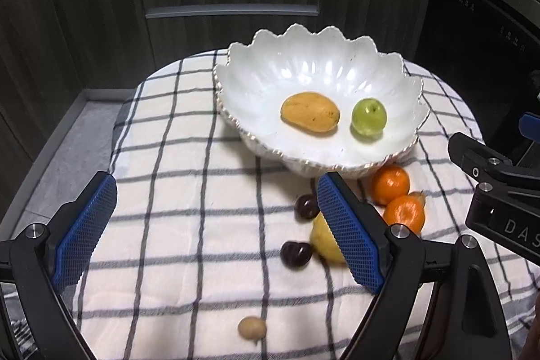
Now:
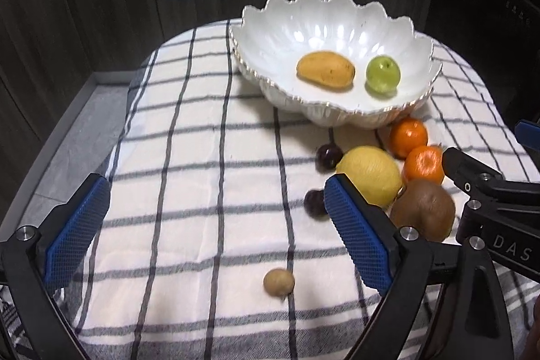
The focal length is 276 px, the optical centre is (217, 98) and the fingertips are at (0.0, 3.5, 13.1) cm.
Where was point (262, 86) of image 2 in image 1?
[243, 137]
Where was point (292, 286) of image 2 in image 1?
[264, 332]
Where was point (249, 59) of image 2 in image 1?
[233, 102]
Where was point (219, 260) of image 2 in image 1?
[198, 305]
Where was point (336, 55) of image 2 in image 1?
[321, 98]
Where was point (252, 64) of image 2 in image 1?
[235, 109]
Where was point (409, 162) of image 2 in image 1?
[389, 213]
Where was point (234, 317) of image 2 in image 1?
[210, 357]
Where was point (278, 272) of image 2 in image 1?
[251, 321]
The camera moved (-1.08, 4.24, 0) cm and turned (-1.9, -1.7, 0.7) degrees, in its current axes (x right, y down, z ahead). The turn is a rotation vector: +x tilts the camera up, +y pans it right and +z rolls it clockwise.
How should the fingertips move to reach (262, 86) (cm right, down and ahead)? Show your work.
In image 1: (243, 137)
Lens distortion: small
With the camera's turn undone = (243, 137) rotated by (1.9, 1.7, -0.7) degrees = (252, 127)
Parallax in y = 127 - 86 = 41 px
Pixels from centre = 127 - 98 = 29 px
Depth = (focal length * move down - pixels from centre * move ahead) / parallax = (276 * 4.24 - 29 * 0) / 41 = (1170.24 - 0) / 41 = 1170.24 / 41 = 28.5 cm
Right of the camera = (x - centre x) * depth / focal length = (262 - 217) * 28.5 / 276 = 4.6 cm
Down from the camera = (y - centre y) * depth / focal length = (86 - 98) * 28.5 / 276 = -1.2 cm
Offset = (right, down, depth) - fingertips = (4.6, -1.2, 28.5) - (0.0, 3.5, 13.1) = (4.6, -4.7, 15.4) cm
Would the fingertips close on that exact spot? no
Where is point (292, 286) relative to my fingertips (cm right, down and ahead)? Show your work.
In image 1: (264, 332)
Lens distortion: too large to triangulate
Depth ~ 16.2 cm
Right of the camera ~ 5.5 cm
Down from the camera ~ 13.6 cm
Offset = (right, down, depth) - fingertips = (5.5, 13.6, 16.2) - (0.0, 3.5, 13.1) = (5.5, 10.1, 3.1) cm
Would the fingertips close on that exact spot? no
